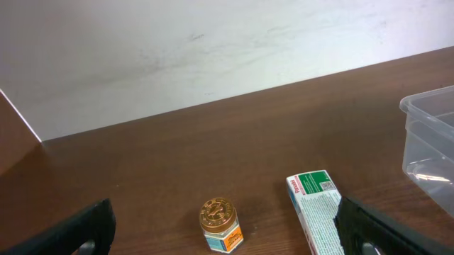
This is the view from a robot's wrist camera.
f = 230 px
Q1. Tell me the gap between the fingertips and the box near (313, 190). Report lengths in millimetres.
A1. roughly 203 mm

Q2. How far is the small gold-lidded jar in front of your fingers, counting only the gripper's forward direction in millimetres?
A2. The small gold-lidded jar is 100 mm ahead.

Q3. Looking through the gripper camera, what's the vertical distance between the gripper's aim line and the small gold-lidded jar in millimetres?
A3. 115 mm down in the wrist view.

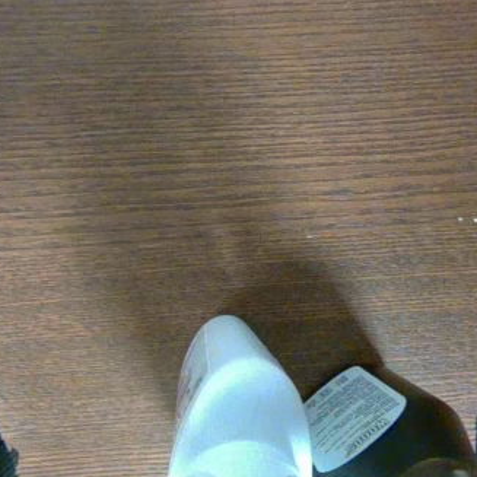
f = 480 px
Q4. Tell me the gap between the fingertips and the white label near (355, 407). Report lengths in millimetres.
A4. roughly 84 mm

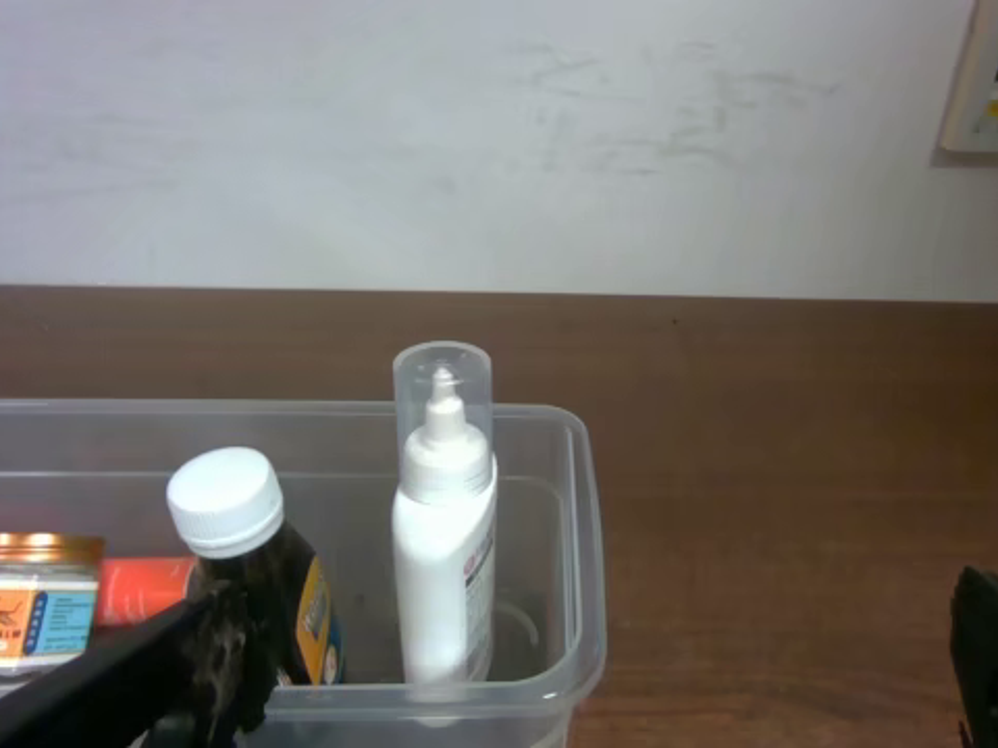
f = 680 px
Q5. Tell me the gap between the fingertips and the container near (61, 466). Report lengths in millimetres.
A5. roughly 279 mm

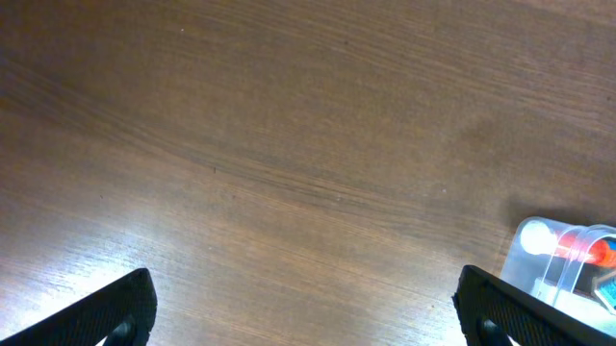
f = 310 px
Q6. Tell me the gap between the fingertips and the white cap. Report lengths in millimetres.
A6. roughly 320 mm

